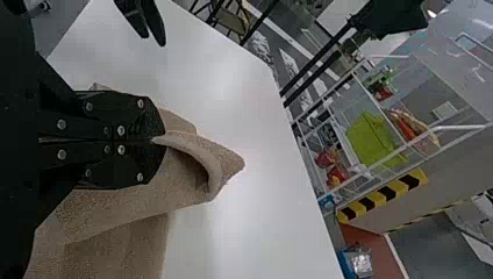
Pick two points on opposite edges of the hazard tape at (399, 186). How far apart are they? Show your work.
Physical size ≈ 79.2 cm
Edge pixels: (339, 218), (423, 174)
Apparent size = √((423 - 339)² + (218 - 174)²) = 95 px
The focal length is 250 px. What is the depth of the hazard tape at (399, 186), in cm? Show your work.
Distance = focal length · physical size / apparent size = 250 · 79.2 / 95 = 208.4 cm
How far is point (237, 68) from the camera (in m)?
0.81
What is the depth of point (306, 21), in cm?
874.3
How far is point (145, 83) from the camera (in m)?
0.48
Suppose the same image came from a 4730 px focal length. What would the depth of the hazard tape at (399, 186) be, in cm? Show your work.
Distance = focal length · physical size / apparent size = 4730 · 79.2 / 95 = 3943.3 cm
